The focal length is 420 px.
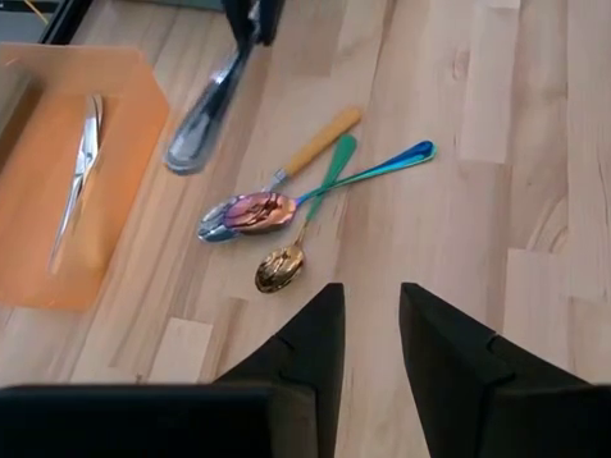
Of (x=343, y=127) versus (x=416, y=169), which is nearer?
(x=416, y=169)

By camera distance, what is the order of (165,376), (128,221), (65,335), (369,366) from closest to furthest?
(369,366) < (165,376) < (65,335) < (128,221)

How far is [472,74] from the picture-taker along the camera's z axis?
0.403 meters

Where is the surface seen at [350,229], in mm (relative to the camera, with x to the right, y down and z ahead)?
(40, 1, 364)

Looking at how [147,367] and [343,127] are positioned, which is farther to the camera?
[343,127]

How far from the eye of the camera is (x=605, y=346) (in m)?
0.288

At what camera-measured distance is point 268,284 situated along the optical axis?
343 millimetres

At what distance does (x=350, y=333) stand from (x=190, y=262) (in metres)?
0.159

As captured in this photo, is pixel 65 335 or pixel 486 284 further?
pixel 65 335

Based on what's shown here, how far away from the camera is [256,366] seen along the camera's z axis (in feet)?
0.210

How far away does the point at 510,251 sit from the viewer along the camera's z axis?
0.328m

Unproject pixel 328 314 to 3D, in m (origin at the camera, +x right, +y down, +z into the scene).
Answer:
(0.005, 0.017, 0.084)

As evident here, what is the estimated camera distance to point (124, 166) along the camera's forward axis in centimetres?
40.4

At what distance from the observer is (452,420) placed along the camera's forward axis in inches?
2.72

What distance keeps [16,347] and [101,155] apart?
18.9cm

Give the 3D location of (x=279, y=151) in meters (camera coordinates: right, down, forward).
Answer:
(-0.025, -0.076, 0.413)

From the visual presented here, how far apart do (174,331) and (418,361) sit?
310mm

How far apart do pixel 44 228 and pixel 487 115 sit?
0.448 m

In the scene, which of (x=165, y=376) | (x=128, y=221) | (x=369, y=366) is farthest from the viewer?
(x=128, y=221)

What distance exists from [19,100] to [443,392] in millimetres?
568

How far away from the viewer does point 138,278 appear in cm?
38.8

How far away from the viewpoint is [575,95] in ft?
1.219
